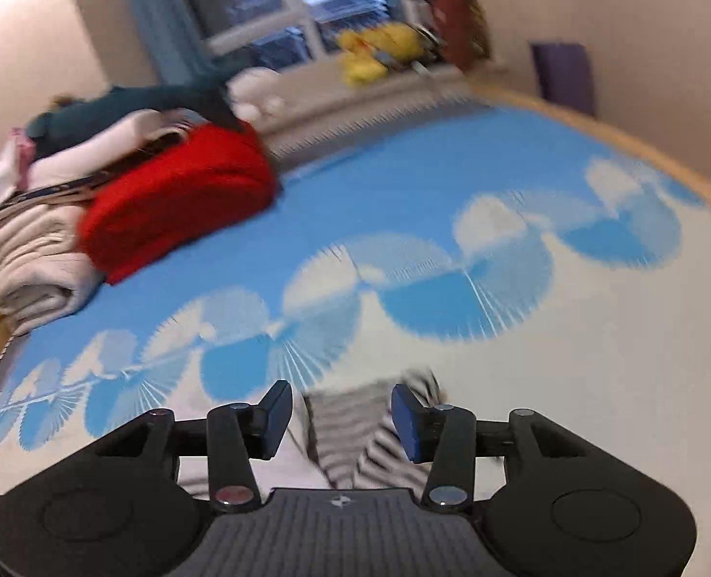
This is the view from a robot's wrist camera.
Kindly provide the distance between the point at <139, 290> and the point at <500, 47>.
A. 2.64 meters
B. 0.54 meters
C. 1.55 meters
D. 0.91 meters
C. 1.55 meters

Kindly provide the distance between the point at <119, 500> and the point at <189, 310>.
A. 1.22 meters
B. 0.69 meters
B. 0.69 meters

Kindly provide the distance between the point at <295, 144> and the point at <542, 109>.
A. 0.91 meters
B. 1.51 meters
A. 0.91 meters

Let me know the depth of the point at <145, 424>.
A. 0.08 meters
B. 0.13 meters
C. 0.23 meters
A. 0.08 meters

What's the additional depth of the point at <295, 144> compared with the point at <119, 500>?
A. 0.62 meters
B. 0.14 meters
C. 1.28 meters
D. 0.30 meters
C. 1.28 meters

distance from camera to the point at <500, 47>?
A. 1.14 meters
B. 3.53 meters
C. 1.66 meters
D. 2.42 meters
A. 1.14 meters

